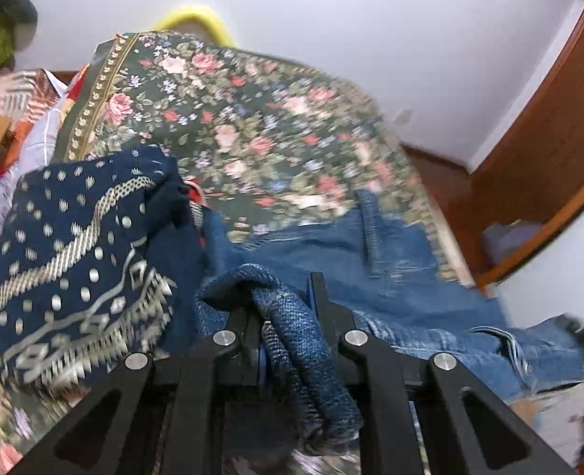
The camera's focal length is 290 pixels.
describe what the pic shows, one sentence A black gripper is over a blue denim-like garment, with navy white-patterned fabric to the left and floral fabric behind.
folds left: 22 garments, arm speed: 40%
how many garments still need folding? There are 22 garments left to fold.
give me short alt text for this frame Wrist camera view of a black gripper at a blue garment among patterned fabrics.
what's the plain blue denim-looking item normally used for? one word Wearing
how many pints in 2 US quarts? There are 4 US pints in 2 US quarts.
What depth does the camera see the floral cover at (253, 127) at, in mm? It's about 476 millimeters away.
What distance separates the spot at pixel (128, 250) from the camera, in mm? Close to 185 millimeters.
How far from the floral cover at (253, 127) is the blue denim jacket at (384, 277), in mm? Best guess: 334 millimeters.
